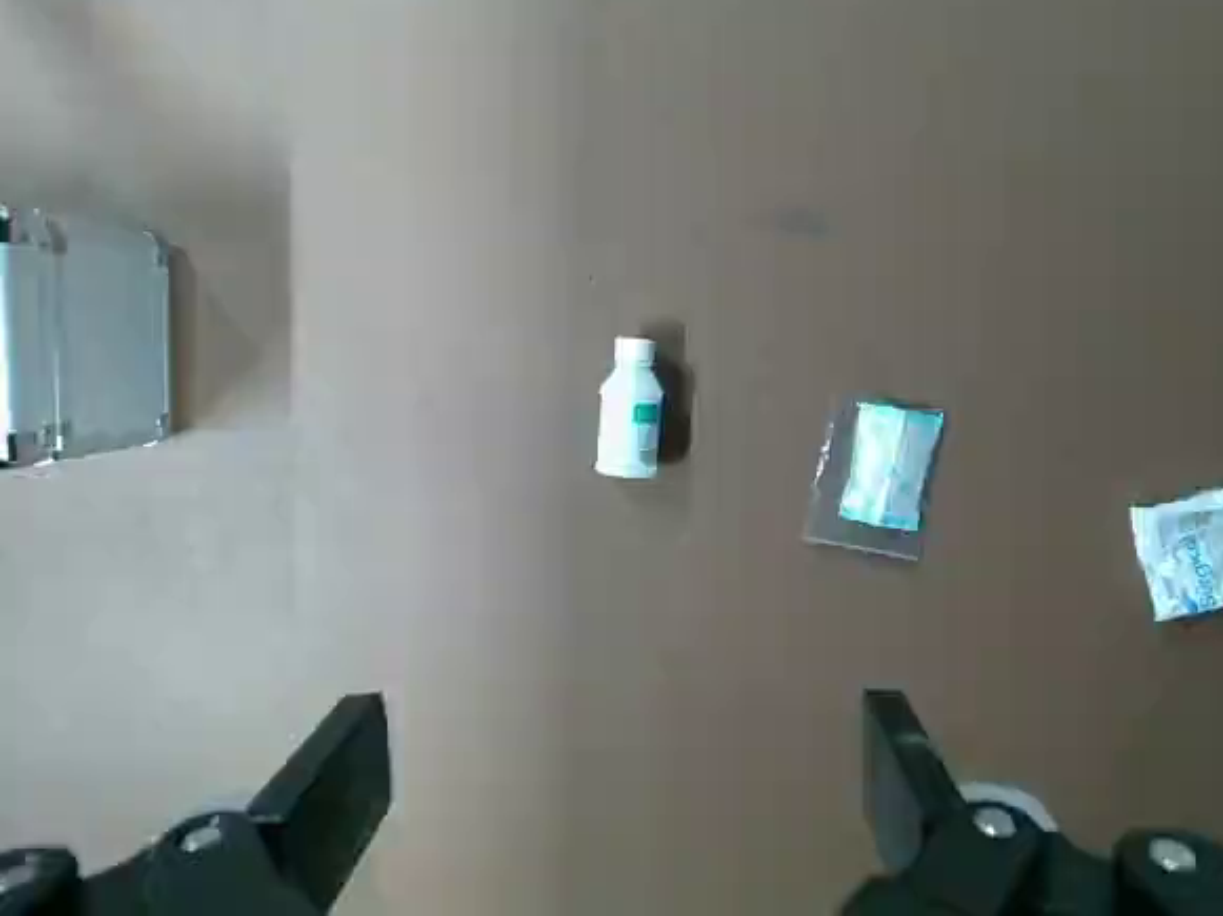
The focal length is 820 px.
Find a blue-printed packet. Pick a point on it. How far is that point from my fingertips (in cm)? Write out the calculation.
Where the fingertips would meet: at (631, 700), depth: about 15.6 cm
Blue-printed packet: at (876, 458), depth: about 61.8 cm
Forward = object depth - fingertip depth = 61.8 - 15.6 = 46.2 cm
Right of the fingertips: about 16.0 cm
Down from the fingertips: about -2.2 cm
Straight-line distance = sqrt(forward^2 + right^2 + down^2) = sqrt(46.2^2 + 16.0^2 + (-2.2)^2) = 48.9 cm
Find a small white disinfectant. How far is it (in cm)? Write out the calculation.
Position in the image: (628, 394)
Opposite edges: (626, 476), (635, 338)
Size in pixels = sqrt((635 - 626)^2 + (476 - 338)^2) = 138 px
Real size: about 10.1 cm
Depth = focal length * real size / size in pixels = 820 * 10.1 / 138 = 60.0 cm
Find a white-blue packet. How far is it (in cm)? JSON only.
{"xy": [1213, 548], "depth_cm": 60.5}
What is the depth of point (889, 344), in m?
0.610
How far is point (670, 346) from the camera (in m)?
0.617
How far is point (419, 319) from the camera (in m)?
0.621
